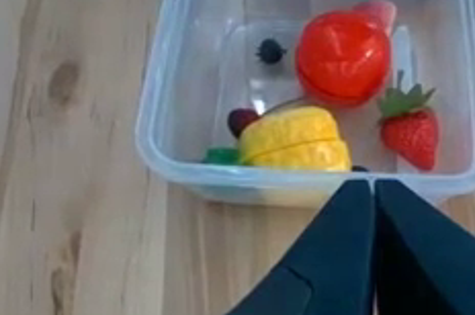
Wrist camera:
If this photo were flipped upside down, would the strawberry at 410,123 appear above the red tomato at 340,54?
yes

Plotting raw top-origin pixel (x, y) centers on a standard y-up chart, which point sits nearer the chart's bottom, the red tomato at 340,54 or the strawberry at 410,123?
the red tomato

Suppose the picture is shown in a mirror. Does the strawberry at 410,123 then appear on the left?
yes

